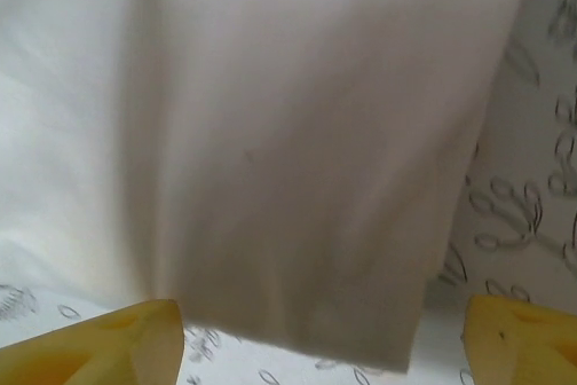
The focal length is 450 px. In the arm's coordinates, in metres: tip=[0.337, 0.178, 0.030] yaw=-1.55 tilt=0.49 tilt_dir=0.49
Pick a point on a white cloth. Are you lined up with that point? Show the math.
White cloth: at (221, 76)
Going straight down, the gripper lands at: (336, 297)
Error right in the image ≈ -0.028 m
Error up in the image ≈ 0.054 m
Image right, in the arm's axes = (cos(yaw), sin(yaw)) = (cos(-1.55), sin(-1.55)) = (0.021, -1.000)
Image up, in the arm's axes = (-sin(yaw), cos(yaw)) = (1.000, 0.021)
Move = error right · image right + error up · image up = -0.028 · (0.021, -1.000) + 0.054 · (1.000, 0.021) = (0.053, 0.029) m
Target = tip + move = (0.337, 0.178) + (0.053, 0.029) = (0.390, 0.207) m
Length of the move = √(0.053² + 0.029²) = 0.060 m
Lined up (within 0.02 m)? 0.060 ≥ 0.02, so no
